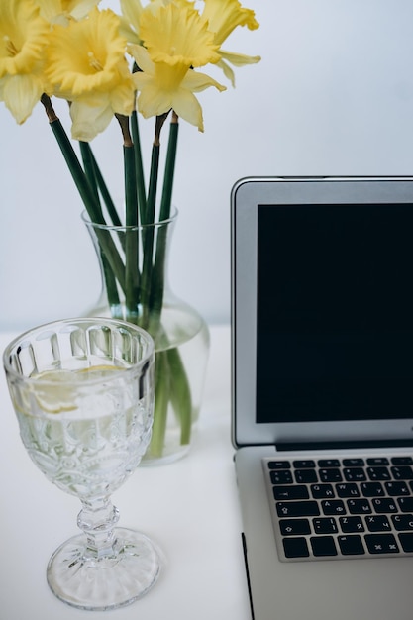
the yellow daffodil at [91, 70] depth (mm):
716
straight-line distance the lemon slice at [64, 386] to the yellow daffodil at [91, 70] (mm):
213
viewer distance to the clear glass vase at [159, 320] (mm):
839
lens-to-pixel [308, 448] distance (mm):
849
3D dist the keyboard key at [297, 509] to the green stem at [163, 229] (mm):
230
